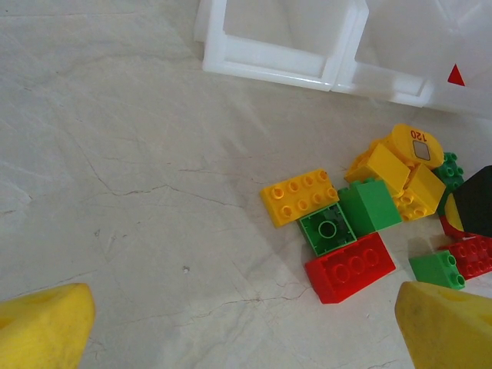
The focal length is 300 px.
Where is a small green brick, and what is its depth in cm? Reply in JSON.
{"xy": [327, 231], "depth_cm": 23.1}
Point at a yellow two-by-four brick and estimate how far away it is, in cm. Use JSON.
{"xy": [290, 199], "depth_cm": 23.5}
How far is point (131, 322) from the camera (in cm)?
17.7
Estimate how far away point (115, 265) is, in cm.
18.5
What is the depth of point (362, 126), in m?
0.314
